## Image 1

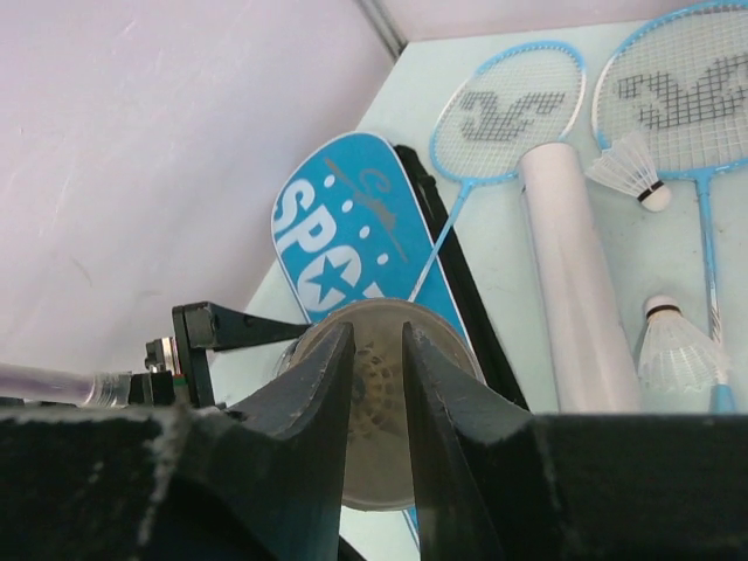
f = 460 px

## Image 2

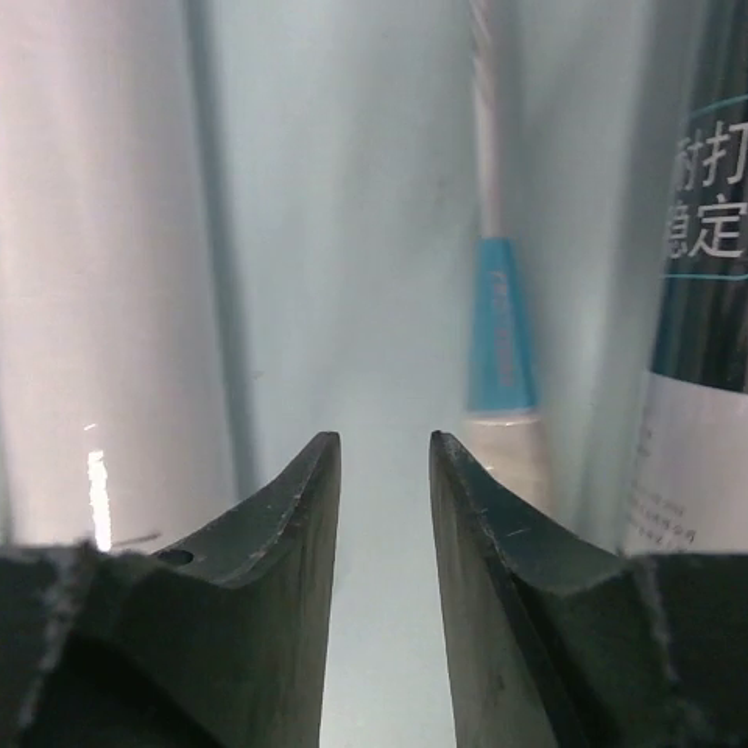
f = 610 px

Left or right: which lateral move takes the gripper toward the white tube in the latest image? Left
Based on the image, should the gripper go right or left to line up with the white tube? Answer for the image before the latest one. Right
